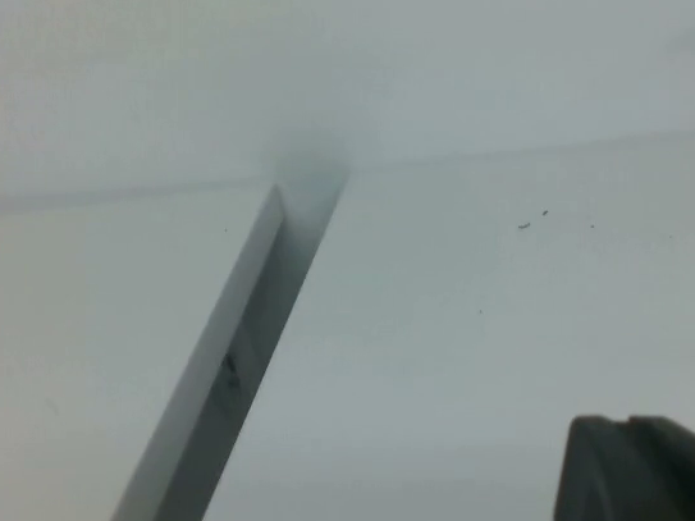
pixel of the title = Not in the image
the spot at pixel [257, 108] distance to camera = 59 centimetres
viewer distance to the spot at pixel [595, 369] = 38 centimetres
